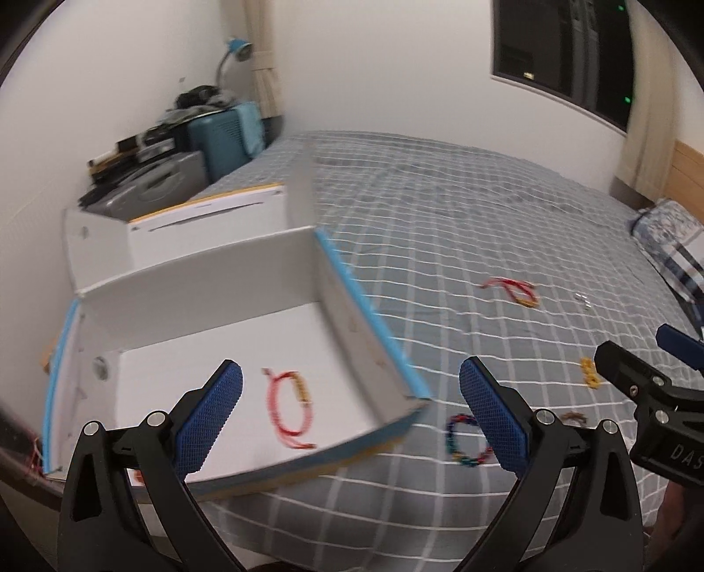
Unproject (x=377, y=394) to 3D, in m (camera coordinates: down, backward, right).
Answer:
(0.100, -0.243, 0.026)

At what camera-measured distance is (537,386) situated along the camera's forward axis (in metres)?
0.276

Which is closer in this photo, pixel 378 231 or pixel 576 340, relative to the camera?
pixel 576 340

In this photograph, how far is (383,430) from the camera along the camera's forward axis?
158 mm

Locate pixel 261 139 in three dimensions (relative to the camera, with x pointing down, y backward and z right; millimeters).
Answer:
(-676, -1048, -404)

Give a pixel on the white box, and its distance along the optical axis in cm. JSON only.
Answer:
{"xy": [211, 282], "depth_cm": 29.5}

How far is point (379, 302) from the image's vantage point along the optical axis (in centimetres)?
38.6

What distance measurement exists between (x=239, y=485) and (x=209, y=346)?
0.688ft

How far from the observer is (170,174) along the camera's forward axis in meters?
0.678

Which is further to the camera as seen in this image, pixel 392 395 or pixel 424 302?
pixel 424 302

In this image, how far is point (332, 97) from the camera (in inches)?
39.92

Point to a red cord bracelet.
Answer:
(291, 409)

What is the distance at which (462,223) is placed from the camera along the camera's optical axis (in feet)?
2.035

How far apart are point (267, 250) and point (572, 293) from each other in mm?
557

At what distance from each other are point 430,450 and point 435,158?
1.002 m

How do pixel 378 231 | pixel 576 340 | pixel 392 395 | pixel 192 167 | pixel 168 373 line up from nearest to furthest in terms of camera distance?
pixel 392 395
pixel 168 373
pixel 576 340
pixel 378 231
pixel 192 167

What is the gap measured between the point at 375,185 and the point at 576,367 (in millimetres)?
698

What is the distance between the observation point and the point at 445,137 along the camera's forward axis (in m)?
1.014

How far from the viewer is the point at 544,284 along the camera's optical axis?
42.9 cm
